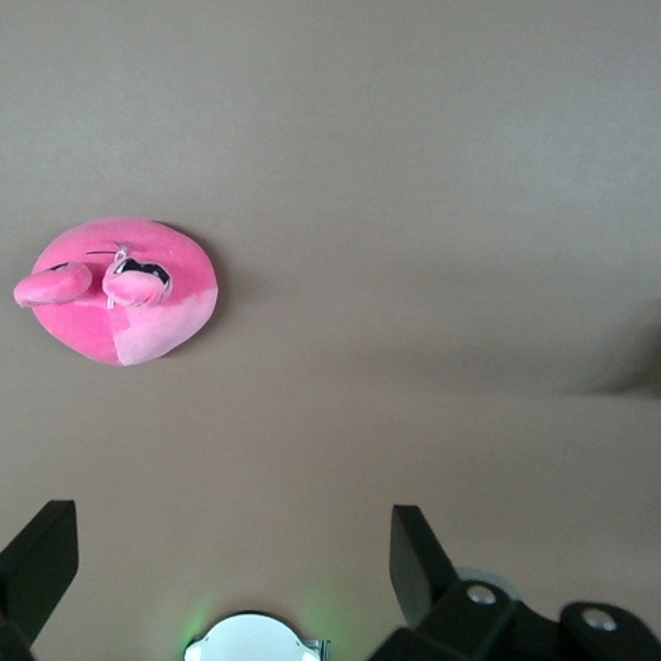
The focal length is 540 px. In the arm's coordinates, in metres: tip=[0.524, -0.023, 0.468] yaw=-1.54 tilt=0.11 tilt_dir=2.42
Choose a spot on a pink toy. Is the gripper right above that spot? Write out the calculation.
Pink toy: at (121, 289)
Spot straight below the gripper: (289, 323)
Error right in the image ≈ -0.127 m
Error up in the image ≈ 0.056 m
Image right, in the arm's axes = (cos(yaw), sin(yaw)) = (cos(-1.54), sin(-1.54)) = (0.031, -1.000)
Image up, in the arm's axes = (-sin(yaw), cos(yaw)) = (1.000, 0.031)
Move = error right · image right + error up · image up = -0.127 · (0.031, -1.000) + 0.056 · (1.000, 0.031) = (0.052, 0.129) m
Goal = tip + move = (0.524, -0.023) + (0.052, 0.129) = (0.576, 0.106) m
Length of the move = √(0.052² + 0.129²) = 0.139 m
Lined up (within 0.02 m)? 0.139 ≥ 0.02, so no
